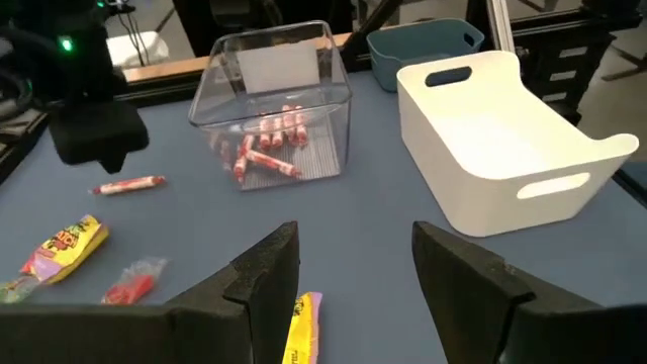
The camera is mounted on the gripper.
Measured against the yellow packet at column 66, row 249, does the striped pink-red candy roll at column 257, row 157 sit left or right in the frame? right
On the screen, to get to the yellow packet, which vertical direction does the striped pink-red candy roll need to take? down
